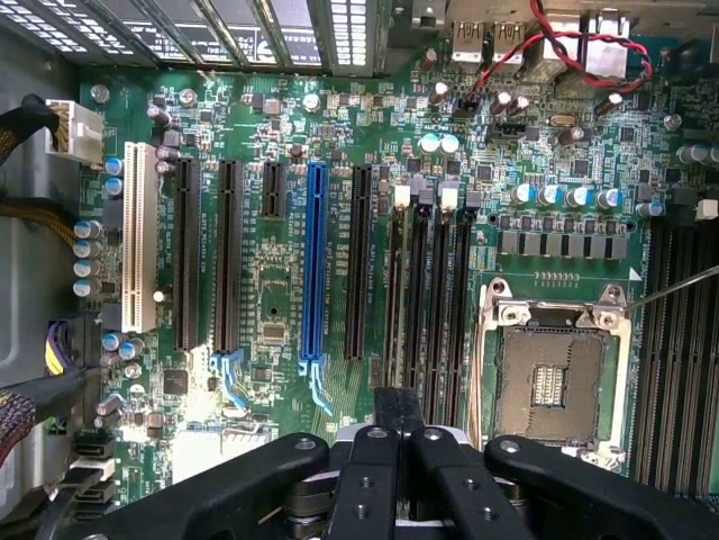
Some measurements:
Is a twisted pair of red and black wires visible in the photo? Yes, a twisted pair of red and black wires is visible near the top right.
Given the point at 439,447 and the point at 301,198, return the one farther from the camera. The point at 301,198
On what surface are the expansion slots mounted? They are mounted on a green circuit board inside a metal computer case.
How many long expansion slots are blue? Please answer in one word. One
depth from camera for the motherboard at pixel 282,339 212 mm
